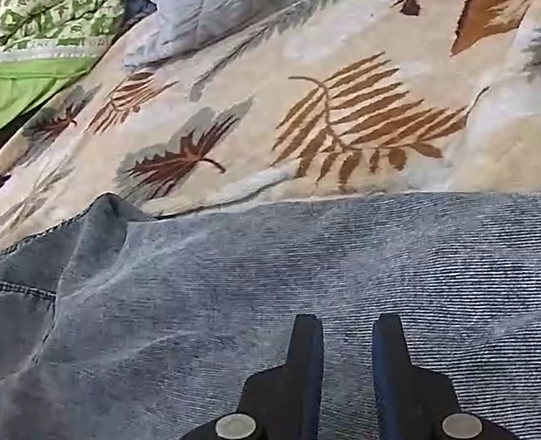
distance camera point (184, 365)
No need to be exact. Answer in a sentence. It's about 24 centimetres away.
camera to point (111, 47) longer than camera to point (351, 265)? Yes.
How far from the camera would you say point (249, 438) is? No need to be exact. Tell me briefly. Looks like 8 centimetres.
Compute the depth of point (373, 160) in camera coordinates. No need to be exact. Tell me briefly. About 29 centimetres.
How far apart are point (351, 265) and point (111, 47) in real space, point to point? No need to be exact. Answer in a sentence. The distance is about 66 centimetres.
